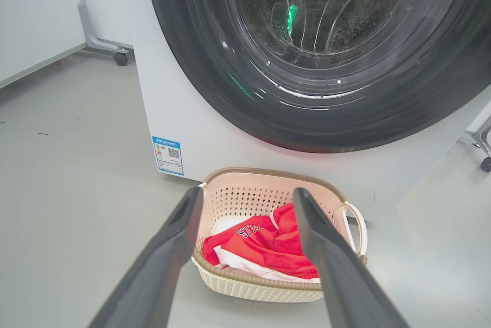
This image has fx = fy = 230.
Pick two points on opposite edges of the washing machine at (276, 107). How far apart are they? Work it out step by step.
Actual span ≈ 52.3 cm
Opposite edges: (145, 107), (485, 107)
Span in the image = 485 - 145 = 340 px
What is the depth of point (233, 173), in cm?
41.1
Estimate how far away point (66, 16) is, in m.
0.809
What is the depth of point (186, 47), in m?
0.290
